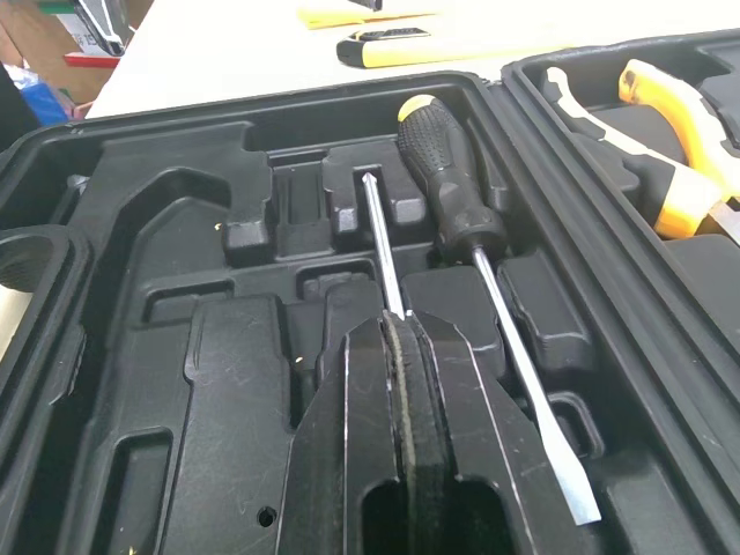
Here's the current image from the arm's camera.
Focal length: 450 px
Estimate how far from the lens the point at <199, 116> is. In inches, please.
7.5
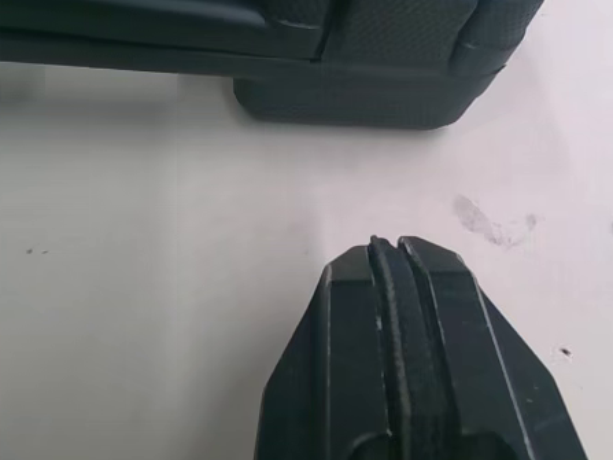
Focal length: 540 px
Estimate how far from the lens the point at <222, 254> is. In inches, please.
4.7
